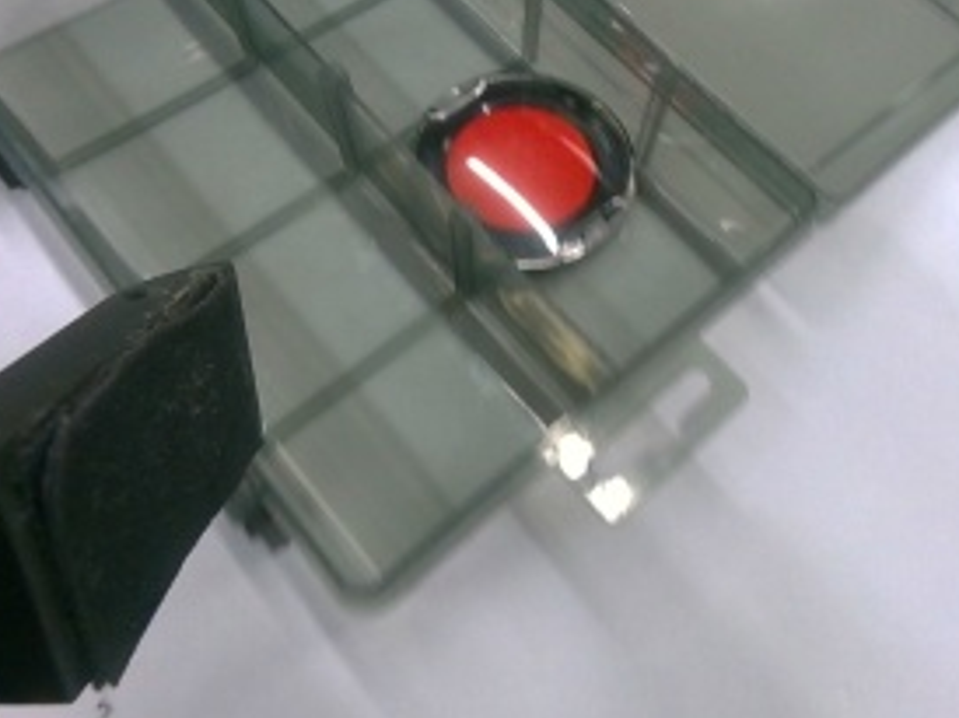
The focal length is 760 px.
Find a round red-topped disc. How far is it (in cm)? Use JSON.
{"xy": [519, 162], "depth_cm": 20.6}
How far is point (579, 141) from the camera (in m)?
0.211
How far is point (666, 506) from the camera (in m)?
0.183
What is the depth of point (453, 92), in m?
0.215
